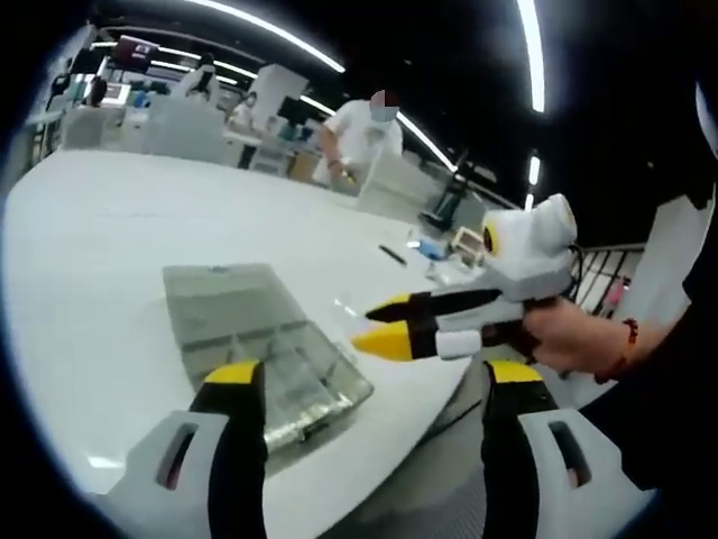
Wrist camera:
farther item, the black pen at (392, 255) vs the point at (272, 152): point at (272, 152)
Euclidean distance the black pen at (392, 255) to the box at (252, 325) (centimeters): 62
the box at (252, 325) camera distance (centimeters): 24
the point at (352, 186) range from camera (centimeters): 156
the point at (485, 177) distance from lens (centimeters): 471
